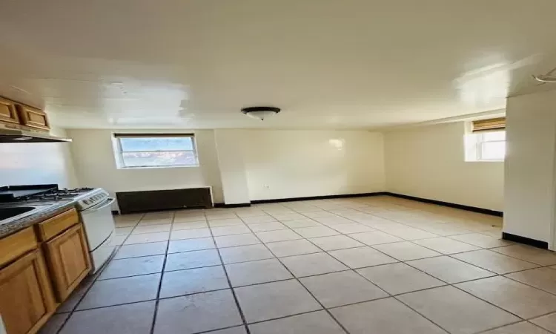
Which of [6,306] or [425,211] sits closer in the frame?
[6,306]

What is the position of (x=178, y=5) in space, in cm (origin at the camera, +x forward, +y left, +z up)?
(109, 40, 65)

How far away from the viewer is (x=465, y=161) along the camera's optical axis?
5027mm

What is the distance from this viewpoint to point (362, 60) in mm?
1825

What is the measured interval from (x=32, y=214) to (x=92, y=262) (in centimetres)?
103

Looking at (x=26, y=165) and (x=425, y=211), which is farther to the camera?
(x=425, y=211)

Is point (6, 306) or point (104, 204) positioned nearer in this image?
point (6, 306)

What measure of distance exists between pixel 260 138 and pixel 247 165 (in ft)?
2.29

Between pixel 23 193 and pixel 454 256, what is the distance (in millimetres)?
4647

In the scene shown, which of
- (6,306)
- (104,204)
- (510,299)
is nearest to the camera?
(6,306)

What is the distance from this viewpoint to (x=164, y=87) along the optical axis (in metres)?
2.29

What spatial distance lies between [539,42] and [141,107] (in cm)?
344

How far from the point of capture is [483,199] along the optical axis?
4754mm

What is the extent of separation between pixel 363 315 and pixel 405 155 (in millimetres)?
5378

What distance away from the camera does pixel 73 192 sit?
3.23 meters

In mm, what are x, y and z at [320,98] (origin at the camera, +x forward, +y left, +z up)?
(2967, -466, 750)

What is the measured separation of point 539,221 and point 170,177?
19.8 feet

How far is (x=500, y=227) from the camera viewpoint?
3.90 metres

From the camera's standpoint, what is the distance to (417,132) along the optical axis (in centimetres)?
612

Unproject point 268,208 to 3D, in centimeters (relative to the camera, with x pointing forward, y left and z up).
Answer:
(586, 20, -91)

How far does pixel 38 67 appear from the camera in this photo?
1722 millimetres

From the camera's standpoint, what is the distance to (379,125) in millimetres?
5996

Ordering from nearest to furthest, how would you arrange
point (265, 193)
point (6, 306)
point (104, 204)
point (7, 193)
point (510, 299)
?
point (6, 306)
point (510, 299)
point (7, 193)
point (104, 204)
point (265, 193)
